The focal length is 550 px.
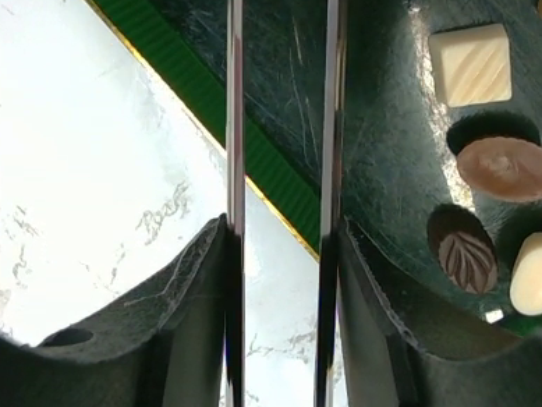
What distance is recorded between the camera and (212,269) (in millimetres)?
112

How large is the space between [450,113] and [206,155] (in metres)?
0.103

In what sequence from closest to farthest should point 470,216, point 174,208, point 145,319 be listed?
1. point 145,319
2. point 470,216
3. point 174,208

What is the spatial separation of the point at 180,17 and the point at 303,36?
0.160 ft

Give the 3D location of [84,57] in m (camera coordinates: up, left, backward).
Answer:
(0.061, 0.078, -0.226)

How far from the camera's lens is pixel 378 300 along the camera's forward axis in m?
0.091

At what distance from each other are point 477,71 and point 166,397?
159 mm

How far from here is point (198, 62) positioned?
0.215 m

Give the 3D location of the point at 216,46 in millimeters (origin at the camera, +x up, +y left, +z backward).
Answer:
(62, 22, -213)

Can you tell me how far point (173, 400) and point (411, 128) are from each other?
0.167m

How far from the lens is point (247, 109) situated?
0.727 ft

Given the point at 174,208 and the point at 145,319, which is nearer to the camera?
the point at 145,319

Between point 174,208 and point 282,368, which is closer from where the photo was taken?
point 174,208

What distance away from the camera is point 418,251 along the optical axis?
241mm

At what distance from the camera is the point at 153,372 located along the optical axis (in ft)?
0.214

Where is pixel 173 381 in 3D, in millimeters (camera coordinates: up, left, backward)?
(-23, 13, -75)

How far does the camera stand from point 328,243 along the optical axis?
136 millimetres

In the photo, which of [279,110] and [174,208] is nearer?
[279,110]

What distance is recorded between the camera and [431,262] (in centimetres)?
24.2

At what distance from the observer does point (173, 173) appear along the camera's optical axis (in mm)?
244

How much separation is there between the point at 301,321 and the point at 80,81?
0.151 metres

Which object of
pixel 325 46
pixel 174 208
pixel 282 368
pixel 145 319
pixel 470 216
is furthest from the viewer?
pixel 282 368

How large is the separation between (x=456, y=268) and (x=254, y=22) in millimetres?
128
